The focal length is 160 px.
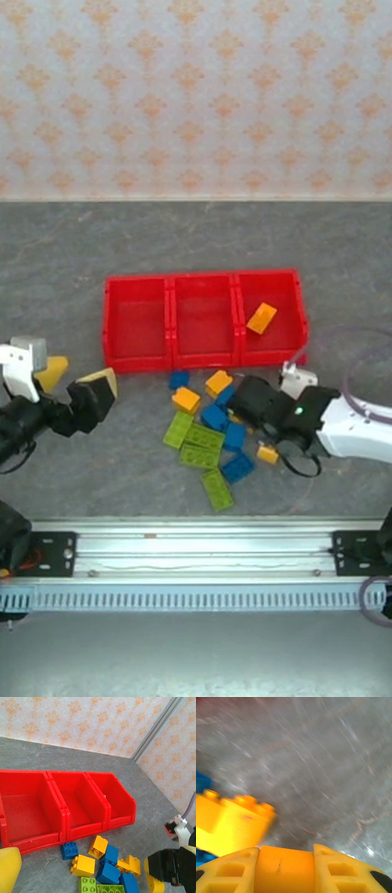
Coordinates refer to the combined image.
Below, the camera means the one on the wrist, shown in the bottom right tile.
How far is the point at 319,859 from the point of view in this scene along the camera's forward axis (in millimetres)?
72

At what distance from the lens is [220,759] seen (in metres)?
0.136

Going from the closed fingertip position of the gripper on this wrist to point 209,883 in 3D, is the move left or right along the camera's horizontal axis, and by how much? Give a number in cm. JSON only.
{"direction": "left", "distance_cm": 2.6}

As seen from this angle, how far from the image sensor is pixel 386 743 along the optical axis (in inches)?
5.06

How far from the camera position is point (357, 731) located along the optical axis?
0.130m

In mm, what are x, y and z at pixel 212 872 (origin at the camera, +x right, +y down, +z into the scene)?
(-32, 30, 61)

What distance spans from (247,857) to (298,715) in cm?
11.5

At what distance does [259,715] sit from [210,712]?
4.5cm

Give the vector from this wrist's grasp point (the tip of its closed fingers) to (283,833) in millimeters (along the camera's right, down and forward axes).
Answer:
(-5, -2, 41)

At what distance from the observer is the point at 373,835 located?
0.428ft

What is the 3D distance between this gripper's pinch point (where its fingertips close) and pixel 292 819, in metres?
0.043

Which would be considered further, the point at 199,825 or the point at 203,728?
the point at 203,728

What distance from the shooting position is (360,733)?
0.129 metres

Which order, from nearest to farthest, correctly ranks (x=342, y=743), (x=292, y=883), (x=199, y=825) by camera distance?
(x=292, y=883) < (x=199, y=825) < (x=342, y=743)

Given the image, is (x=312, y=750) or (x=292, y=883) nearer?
(x=292, y=883)

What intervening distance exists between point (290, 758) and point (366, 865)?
9.4 centimetres

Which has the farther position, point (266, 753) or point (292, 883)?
point (266, 753)

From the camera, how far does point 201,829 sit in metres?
0.106

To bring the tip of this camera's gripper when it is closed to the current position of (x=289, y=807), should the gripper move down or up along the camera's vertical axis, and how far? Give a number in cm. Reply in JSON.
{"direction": "up", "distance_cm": 2.4}

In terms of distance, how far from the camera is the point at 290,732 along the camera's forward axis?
13.2cm

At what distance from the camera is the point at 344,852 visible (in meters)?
0.132

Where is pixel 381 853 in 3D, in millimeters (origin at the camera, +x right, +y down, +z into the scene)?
(70, 47, 130)

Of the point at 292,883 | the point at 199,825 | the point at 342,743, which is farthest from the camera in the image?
the point at 342,743

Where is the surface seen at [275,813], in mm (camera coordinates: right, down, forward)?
(-16, 16, 133)

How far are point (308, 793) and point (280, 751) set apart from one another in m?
0.042

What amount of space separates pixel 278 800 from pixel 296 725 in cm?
6.4

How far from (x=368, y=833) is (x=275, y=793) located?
82mm
